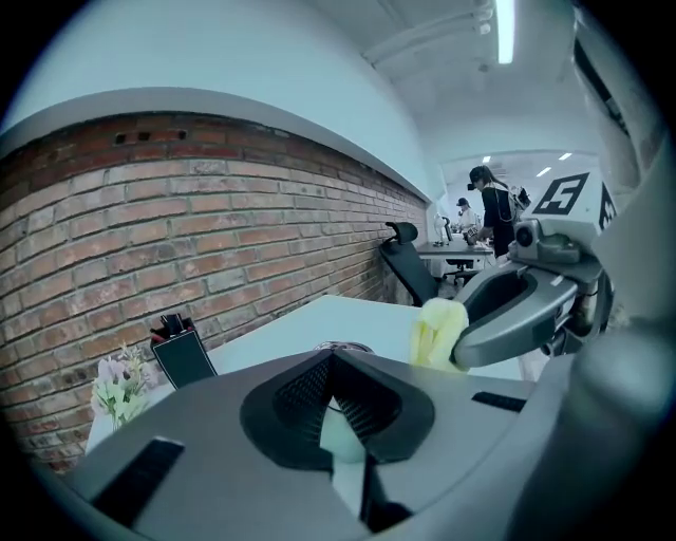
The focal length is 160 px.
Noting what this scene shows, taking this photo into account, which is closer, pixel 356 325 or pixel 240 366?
pixel 240 366

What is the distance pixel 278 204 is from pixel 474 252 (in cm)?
183.9

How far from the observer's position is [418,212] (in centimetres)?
216.4

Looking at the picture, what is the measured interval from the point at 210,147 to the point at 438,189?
3.207 meters

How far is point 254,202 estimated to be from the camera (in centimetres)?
48.1

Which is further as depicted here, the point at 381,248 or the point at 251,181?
the point at 381,248

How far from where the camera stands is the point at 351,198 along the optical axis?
2.900 feet

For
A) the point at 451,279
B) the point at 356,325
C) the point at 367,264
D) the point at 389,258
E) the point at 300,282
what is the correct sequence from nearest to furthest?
the point at 356,325 < the point at 300,282 < the point at 389,258 < the point at 367,264 < the point at 451,279

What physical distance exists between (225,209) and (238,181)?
4.29 inches

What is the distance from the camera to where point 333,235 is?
77.9 centimetres

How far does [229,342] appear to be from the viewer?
1.231 ft

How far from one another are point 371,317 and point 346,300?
16.5 centimetres

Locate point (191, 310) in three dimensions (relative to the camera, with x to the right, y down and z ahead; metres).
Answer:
(-0.406, 0.111, 0.348)

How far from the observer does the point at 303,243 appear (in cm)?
64.6

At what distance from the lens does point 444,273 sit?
2.951 m

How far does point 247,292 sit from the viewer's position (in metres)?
0.477

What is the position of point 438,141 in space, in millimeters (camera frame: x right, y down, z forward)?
(1817, -2331, 2118)
